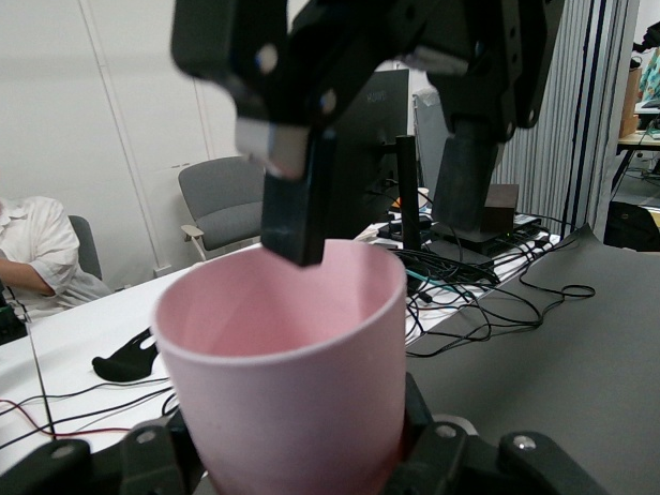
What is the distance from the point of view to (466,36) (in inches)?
6.07

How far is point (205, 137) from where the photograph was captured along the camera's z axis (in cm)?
221.3

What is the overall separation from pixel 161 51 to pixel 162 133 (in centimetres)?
37.5

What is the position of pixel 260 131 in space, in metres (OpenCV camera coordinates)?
(-0.018, -0.031, 0.110)

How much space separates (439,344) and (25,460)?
0.69 m

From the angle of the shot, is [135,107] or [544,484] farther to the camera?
[135,107]

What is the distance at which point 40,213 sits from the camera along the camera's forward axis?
1247mm

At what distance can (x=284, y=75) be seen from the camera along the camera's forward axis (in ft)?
0.35

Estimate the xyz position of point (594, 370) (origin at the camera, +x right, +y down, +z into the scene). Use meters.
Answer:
(0.408, 0.190, 0.627)

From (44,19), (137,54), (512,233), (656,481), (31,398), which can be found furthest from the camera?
(137,54)

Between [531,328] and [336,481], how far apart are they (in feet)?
2.42

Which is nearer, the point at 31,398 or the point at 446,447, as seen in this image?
the point at 446,447

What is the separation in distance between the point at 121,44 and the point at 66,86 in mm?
305

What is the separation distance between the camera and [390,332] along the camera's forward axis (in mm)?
98

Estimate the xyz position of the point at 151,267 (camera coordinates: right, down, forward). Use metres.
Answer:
(-0.938, 0.105, 2.193)

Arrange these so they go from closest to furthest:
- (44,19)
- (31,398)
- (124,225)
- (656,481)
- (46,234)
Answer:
(656,481) < (31,398) < (46,234) < (44,19) < (124,225)

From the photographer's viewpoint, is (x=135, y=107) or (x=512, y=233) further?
(x=135, y=107)

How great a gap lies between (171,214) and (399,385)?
2.26 m

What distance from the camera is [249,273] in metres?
0.15

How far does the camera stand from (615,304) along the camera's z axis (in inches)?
30.86

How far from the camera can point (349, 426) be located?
0.10 meters

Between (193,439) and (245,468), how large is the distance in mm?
18

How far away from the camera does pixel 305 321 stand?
15.5 centimetres
